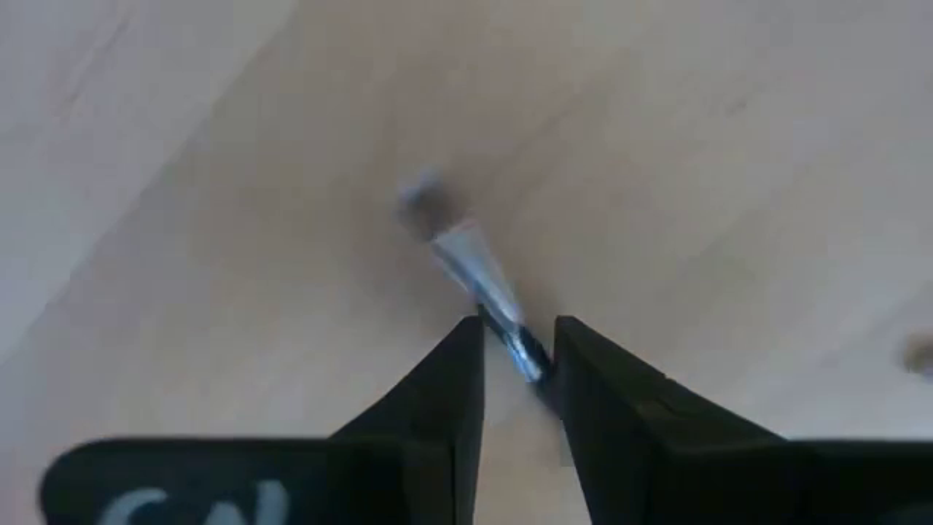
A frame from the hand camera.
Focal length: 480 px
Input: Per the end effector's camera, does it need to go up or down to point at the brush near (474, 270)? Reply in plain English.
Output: The gripper should go up.
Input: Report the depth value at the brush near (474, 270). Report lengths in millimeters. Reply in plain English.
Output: Estimated at 102 millimetres.
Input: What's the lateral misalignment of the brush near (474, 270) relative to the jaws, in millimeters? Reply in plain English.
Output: Close to 9 millimetres to the left.
